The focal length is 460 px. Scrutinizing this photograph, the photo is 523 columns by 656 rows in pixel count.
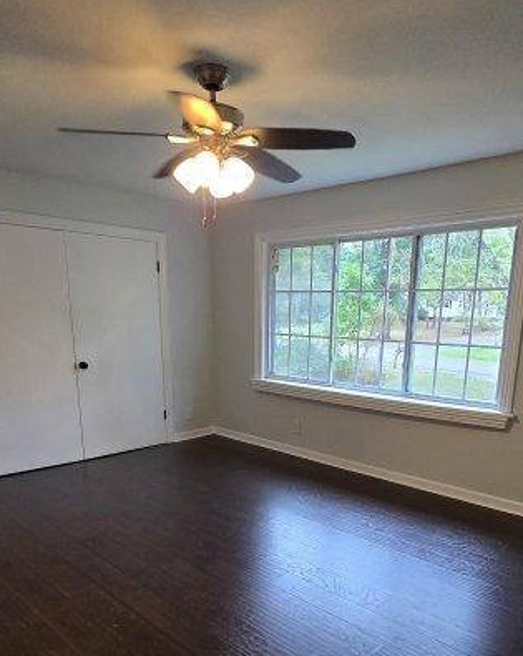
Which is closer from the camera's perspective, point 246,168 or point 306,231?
point 246,168

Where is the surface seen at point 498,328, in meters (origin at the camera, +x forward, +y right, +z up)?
(3.12, 1.66, -0.03)

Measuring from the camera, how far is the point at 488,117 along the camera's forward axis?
8.22ft

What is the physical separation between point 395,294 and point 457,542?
1925 millimetres

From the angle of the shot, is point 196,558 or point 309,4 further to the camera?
point 196,558

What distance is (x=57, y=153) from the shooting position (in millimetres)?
3345

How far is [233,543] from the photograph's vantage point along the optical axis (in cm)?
257

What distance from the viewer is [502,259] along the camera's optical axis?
123 inches

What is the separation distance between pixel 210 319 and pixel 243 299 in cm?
52

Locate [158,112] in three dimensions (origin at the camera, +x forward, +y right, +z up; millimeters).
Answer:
(2644, -518, 1085)

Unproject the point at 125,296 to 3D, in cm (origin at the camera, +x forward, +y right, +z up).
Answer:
(434, -121, 23)

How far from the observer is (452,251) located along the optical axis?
3384 mm

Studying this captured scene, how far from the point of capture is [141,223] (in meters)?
4.44

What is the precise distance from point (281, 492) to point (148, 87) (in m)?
2.63

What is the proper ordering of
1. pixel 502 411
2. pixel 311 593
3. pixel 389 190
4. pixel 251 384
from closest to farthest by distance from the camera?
pixel 311 593 → pixel 502 411 → pixel 389 190 → pixel 251 384

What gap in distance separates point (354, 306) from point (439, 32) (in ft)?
7.64

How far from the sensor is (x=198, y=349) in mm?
4899

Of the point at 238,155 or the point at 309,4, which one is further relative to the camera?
the point at 238,155

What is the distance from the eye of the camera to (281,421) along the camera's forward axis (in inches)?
172

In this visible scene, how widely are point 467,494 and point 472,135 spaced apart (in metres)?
2.36

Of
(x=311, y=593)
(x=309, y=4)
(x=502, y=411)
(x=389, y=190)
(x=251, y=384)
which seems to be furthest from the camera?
(x=251, y=384)

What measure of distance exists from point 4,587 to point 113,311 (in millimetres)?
2504

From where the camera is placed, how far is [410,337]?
11.7 feet
